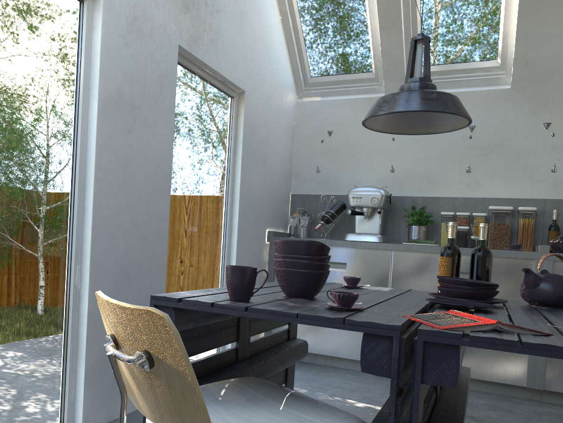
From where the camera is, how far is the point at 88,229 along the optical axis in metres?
2.45

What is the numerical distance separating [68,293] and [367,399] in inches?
82.7

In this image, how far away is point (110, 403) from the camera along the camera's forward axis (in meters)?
2.59

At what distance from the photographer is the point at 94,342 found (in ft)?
8.09

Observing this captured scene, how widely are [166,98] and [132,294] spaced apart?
1.15 meters

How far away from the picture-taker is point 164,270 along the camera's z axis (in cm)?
306

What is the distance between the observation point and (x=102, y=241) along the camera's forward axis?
2521 mm

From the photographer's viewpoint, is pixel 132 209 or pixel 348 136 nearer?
pixel 132 209

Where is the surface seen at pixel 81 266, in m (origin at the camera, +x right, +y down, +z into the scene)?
(-0.97, 0.26, 2.45)

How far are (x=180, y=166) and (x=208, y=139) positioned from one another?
0.43 meters

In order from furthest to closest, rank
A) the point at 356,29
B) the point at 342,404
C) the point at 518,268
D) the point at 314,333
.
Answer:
1. the point at 356,29
2. the point at 314,333
3. the point at 518,268
4. the point at 342,404

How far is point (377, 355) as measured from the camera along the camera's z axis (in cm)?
140

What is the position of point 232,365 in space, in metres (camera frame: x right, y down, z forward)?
(-0.21, 0.65, 2.20)

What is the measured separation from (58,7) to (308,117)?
305 cm

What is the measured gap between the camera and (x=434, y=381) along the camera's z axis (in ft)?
4.42

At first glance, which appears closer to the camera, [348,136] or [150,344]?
[150,344]

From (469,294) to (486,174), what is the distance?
269 centimetres

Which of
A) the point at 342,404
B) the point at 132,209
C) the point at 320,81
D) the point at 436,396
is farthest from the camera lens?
the point at 320,81

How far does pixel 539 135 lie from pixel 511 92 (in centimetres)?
41

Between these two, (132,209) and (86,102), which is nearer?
(86,102)

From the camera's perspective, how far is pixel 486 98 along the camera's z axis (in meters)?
4.64

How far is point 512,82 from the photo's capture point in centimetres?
456

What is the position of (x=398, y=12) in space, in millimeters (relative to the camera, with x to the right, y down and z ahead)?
(908, -1536, 4406)
